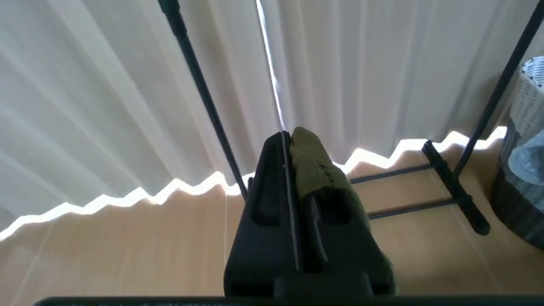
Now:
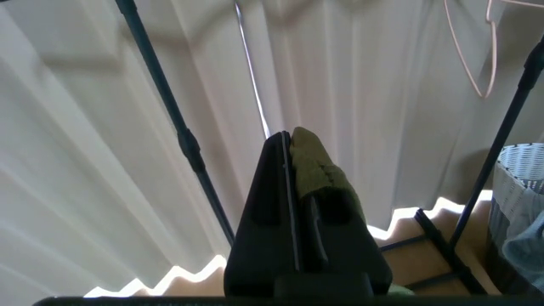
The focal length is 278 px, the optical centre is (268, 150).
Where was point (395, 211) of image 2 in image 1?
[401, 141]
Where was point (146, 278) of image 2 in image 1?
[147, 185]
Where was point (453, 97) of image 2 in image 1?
out of view
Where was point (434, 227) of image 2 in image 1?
[441, 158]
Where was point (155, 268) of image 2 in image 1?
[155, 176]
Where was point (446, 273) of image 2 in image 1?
[445, 199]
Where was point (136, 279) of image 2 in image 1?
[139, 187]
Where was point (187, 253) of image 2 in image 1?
[186, 165]
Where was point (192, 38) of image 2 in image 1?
out of view
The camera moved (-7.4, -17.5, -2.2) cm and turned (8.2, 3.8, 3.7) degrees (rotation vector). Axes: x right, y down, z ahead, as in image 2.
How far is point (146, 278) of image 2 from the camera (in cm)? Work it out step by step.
In image 1: (147, 185)
Lens distortion: small
Corrected for the turn = (147, 185) rotated by (-8.2, -3.8, -3.7) degrees = (124, 237)
Disparity in y = 237 - 278 = -41 px
Pixels from centre = 237 - 150 = 87 px
Depth = (focal length * move down - pixels from centre * move ahead) / disparity = (278 * (-17.5) - 87 * (-2.2)) / (-41) = (-4865 - (-191.4)) / (-41) = -4673.6 / (-41) = 114.0 cm
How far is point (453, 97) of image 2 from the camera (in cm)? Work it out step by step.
In image 1: out of view, so can't triangulate
Estimated depth: about 80.1 cm
